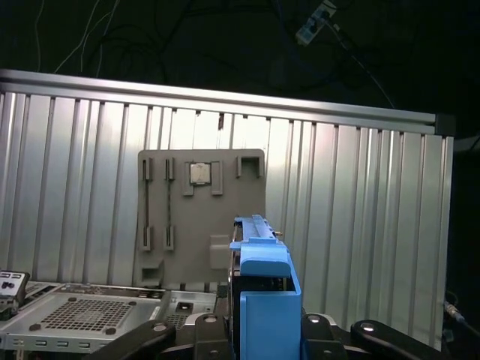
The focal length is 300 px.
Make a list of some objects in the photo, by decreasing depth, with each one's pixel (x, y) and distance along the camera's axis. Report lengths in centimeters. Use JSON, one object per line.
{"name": "white power strip", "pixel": [314, 24], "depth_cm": 137.2}
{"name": "gray plastic tray", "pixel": [189, 202], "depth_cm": 48.6}
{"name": "silver metal computer case", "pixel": [69, 318], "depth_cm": 35.2}

